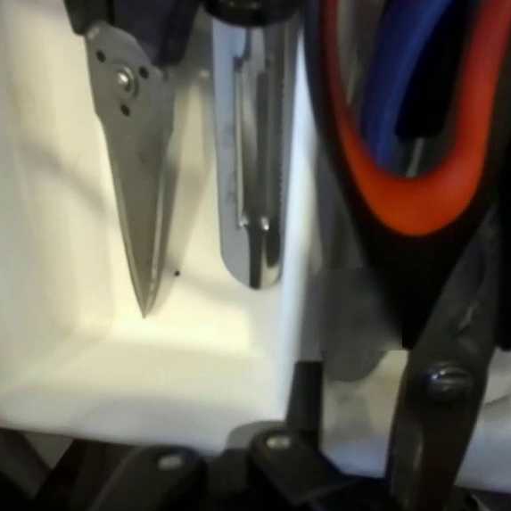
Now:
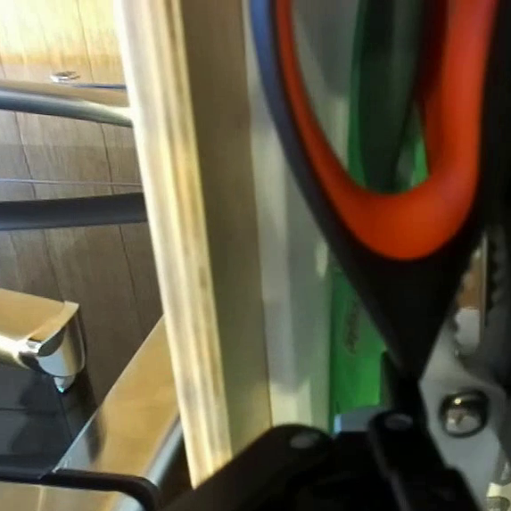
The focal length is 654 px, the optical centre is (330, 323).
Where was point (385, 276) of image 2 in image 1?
moved
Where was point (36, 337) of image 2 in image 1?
out of view
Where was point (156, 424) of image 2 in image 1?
out of view
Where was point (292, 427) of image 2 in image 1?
on the gripper
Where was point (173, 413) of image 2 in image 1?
out of view
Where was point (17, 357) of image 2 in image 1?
out of view
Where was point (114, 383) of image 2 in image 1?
out of view
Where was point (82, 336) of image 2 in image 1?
out of view
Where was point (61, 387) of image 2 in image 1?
out of view
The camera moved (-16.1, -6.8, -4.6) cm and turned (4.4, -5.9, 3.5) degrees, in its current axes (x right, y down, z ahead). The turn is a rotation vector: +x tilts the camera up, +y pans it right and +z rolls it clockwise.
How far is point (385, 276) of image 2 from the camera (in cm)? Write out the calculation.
Match in image 1: it moved, so can't triangulate
Estimated depth ≈ 13.2 cm
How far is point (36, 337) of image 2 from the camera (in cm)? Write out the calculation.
Match in image 1: out of view, so can't triangulate
Estimated depth ≈ 23.7 cm
